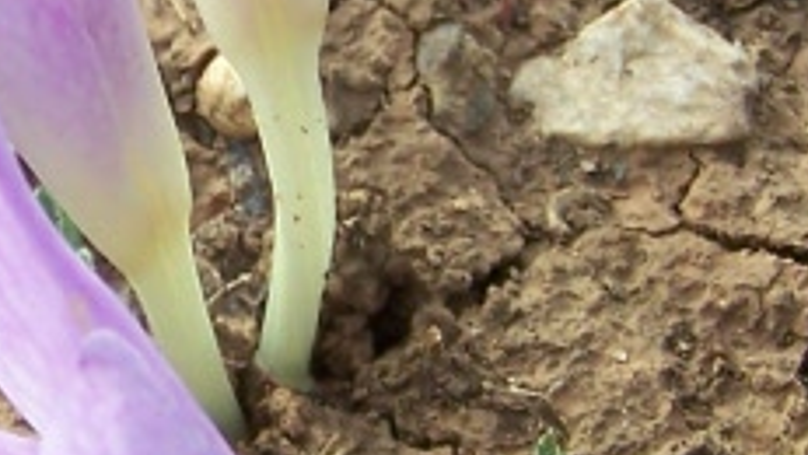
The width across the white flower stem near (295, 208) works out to 0.005 metres.
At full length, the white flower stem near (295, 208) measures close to 0.028 metres.
